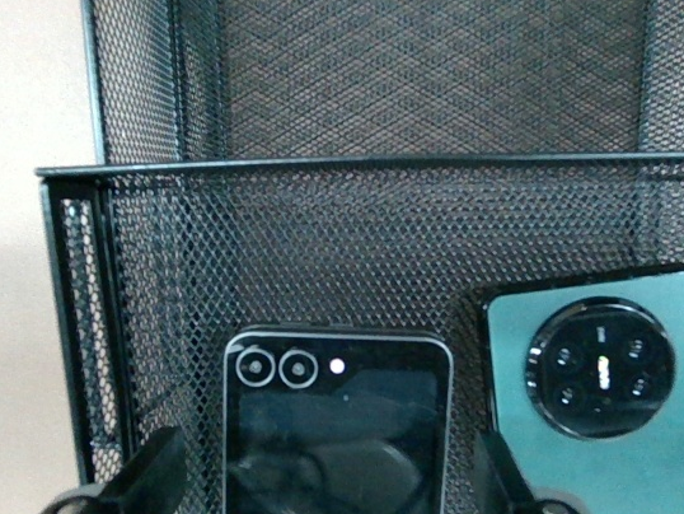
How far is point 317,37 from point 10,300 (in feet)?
0.781

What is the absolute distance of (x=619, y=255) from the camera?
275 millimetres

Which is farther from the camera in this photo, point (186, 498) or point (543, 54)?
point (543, 54)

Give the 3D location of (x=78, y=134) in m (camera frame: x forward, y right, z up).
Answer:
(0.288, -0.151, 0.070)

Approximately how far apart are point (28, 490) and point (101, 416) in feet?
0.715

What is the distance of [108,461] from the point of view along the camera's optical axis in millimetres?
164

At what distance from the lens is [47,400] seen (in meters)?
0.308

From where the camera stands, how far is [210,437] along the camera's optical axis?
0.242m

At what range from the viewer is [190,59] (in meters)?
0.236

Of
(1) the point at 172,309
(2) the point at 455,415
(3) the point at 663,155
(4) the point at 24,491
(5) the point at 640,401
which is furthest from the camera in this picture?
(4) the point at 24,491

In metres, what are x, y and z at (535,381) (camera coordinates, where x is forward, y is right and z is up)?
(0.152, 0.062, -0.039)

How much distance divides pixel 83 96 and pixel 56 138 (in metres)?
0.029

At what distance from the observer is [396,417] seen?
0.515 feet

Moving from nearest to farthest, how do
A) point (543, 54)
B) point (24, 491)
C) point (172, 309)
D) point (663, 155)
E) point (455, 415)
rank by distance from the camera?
point (663, 155), point (455, 415), point (172, 309), point (543, 54), point (24, 491)

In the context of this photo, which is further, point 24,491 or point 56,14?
point 24,491

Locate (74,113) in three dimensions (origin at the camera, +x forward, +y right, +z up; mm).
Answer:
(287, -152, 81)

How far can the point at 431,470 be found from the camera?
0.158 meters

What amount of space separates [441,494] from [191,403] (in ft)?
0.410

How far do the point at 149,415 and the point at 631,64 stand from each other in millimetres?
299

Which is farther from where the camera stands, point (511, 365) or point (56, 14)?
point (56, 14)

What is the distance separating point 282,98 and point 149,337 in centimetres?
15.4

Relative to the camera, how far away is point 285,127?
11.02 inches

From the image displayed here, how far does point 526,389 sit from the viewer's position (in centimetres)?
15.4
